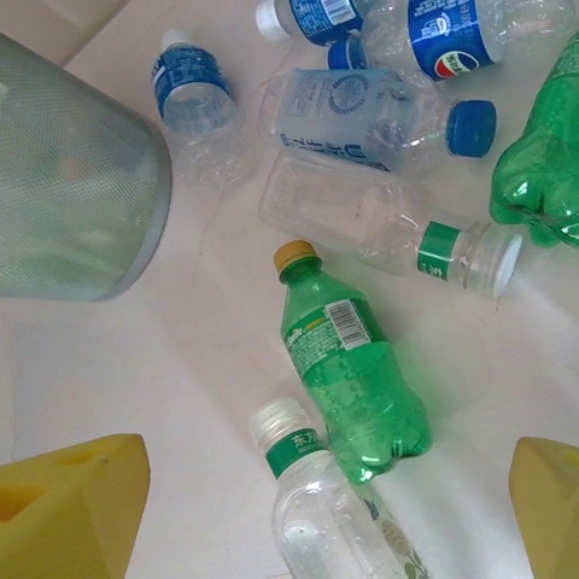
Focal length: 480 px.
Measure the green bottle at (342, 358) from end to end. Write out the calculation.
Physical size ~ 15.6 cm
Opposite edges: (287, 244), (394, 463)
Size in the image = sqrt((394 - 287)**2 + (463 - 244)**2) = 244 px
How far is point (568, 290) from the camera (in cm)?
26.8
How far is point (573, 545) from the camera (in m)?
0.07
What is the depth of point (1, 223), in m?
0.35
